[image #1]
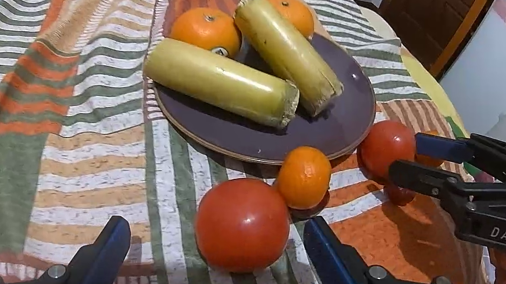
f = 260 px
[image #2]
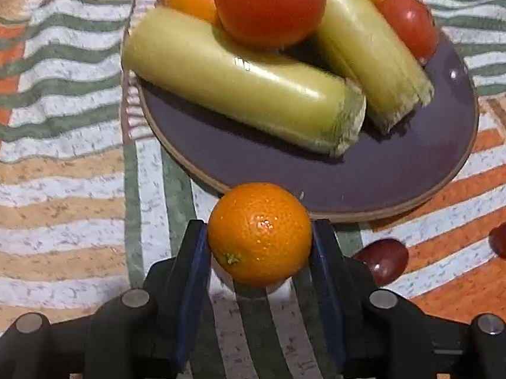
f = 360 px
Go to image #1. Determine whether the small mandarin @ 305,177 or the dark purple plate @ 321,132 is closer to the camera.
The small mandarin
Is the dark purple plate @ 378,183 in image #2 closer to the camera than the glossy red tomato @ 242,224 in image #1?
Nope
